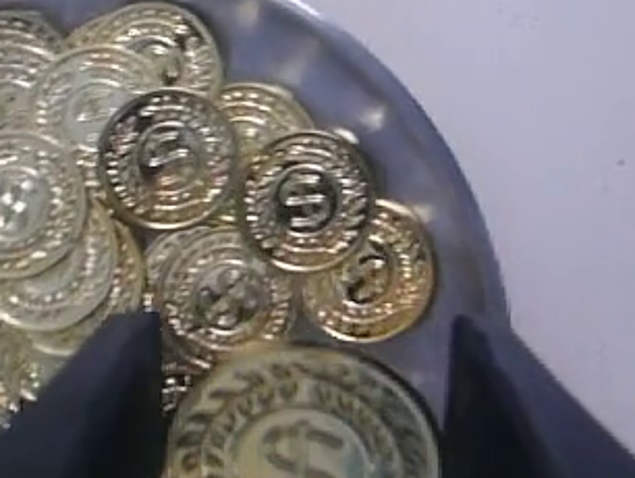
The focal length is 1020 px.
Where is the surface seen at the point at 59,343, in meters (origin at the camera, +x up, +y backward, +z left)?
(-0.024, -0.243, 0.060)

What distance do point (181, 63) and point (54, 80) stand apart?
0.03 metres

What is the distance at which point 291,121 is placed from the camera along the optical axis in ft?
0.81

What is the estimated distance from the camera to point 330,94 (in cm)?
24.7

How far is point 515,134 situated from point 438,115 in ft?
0.07

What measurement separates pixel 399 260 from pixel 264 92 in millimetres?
52

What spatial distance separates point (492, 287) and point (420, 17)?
0.230 feet

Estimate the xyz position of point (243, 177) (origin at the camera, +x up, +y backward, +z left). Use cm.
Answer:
(1.5, -24.5, 1.8)

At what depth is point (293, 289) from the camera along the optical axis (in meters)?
0.25

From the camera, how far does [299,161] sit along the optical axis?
245 millimetres

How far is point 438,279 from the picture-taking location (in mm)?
246

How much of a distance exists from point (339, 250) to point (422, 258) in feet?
0.07

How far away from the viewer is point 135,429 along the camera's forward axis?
0.10 metres

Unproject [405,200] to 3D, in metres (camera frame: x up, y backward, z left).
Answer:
(0.009, -0.247, -0.021)

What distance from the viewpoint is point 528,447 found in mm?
90

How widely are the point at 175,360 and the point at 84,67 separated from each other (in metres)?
0.07

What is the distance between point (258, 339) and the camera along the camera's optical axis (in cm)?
24.6

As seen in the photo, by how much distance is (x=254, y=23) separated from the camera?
244 mm

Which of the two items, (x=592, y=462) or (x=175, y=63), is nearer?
(x=592, y=462)

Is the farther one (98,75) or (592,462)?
(98,75)
